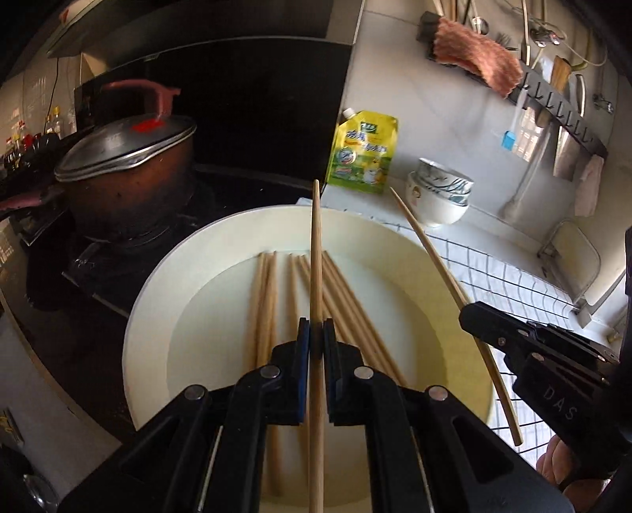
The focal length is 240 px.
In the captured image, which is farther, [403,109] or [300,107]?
[403,109]

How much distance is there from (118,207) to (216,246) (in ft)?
0.376

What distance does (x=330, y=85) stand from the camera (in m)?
0.329

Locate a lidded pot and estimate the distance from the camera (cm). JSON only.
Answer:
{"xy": [126, 173], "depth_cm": 15.9}

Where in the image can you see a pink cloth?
[478,55]

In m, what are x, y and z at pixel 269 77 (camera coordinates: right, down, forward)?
(-0.083, -0.336, 0.331)

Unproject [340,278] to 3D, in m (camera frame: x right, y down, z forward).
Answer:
(0.027, 0.015, 0.262)

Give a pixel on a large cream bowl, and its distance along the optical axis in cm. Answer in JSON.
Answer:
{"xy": [221, 252], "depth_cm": 23.2}

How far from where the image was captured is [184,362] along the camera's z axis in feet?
0.551

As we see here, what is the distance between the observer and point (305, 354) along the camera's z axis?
9.1 centimetres

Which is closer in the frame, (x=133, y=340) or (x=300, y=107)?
(x=133, y=340)

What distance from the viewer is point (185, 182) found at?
0.794 feet

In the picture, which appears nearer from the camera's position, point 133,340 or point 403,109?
point 133,340

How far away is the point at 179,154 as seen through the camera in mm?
207

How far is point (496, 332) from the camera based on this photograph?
10.5cm

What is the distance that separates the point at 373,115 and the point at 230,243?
39.6 cm

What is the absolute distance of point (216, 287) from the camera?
22.8 centimetres

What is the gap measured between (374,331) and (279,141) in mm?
381

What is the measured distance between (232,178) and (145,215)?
28.5 cm

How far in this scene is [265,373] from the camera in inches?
2.98
